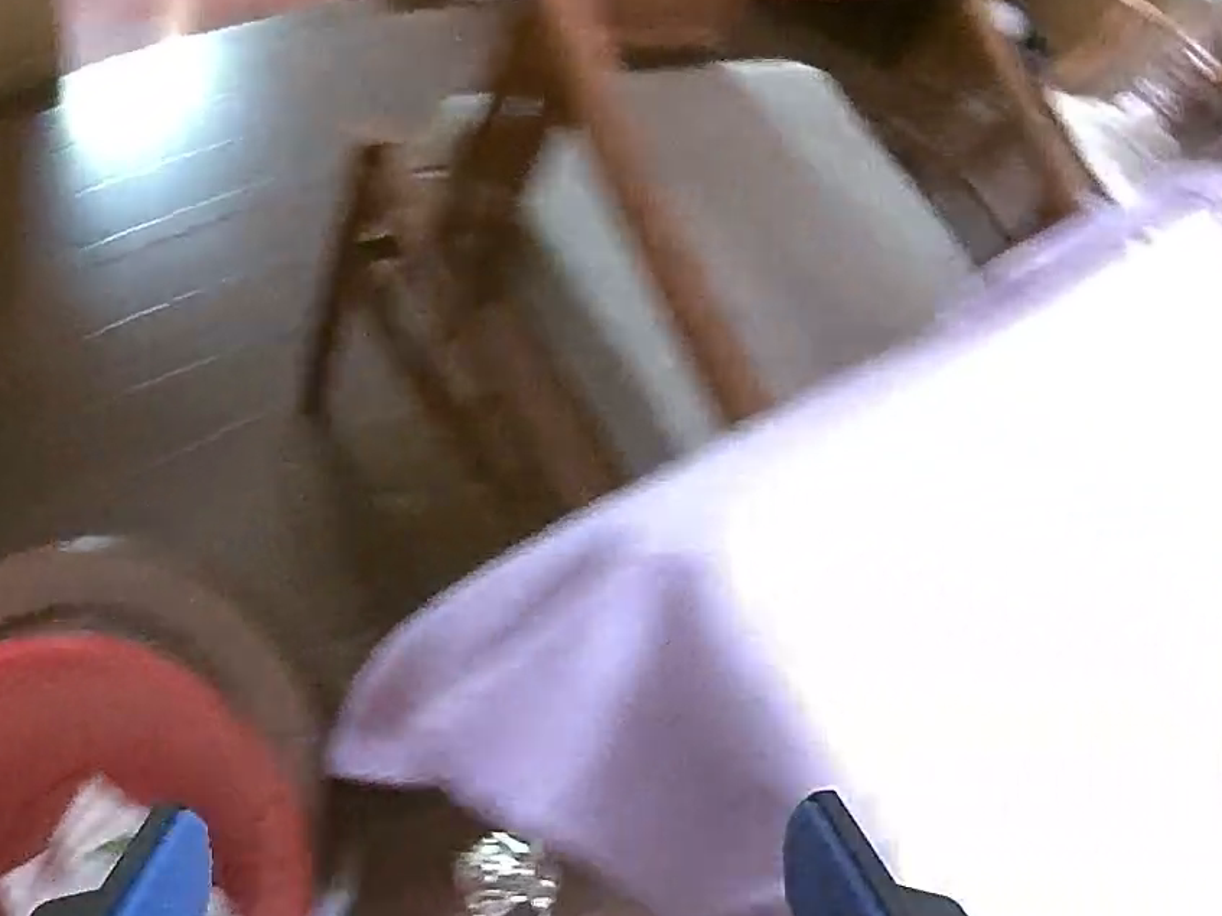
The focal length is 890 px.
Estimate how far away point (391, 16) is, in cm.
142.2
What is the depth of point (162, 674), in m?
0.353
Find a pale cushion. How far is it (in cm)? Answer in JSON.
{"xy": [778, 201], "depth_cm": 66.8}
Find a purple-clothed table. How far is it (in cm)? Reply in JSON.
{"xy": [1003, 592], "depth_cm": 25.1}
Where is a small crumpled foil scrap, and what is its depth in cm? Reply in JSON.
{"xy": [548, 902], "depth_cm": 92.0}
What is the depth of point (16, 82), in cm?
116.8
